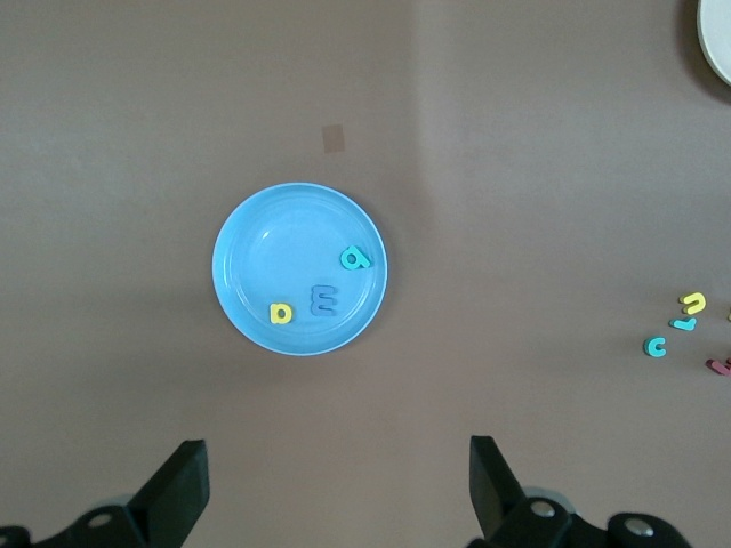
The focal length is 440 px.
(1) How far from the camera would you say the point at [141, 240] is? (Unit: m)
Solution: 0.517 m
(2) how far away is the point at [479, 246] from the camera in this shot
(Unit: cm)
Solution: 52.2 cm
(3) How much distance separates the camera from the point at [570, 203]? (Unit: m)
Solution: 0.516 m
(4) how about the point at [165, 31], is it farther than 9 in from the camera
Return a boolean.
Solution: true
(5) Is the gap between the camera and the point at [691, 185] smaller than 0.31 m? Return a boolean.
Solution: false
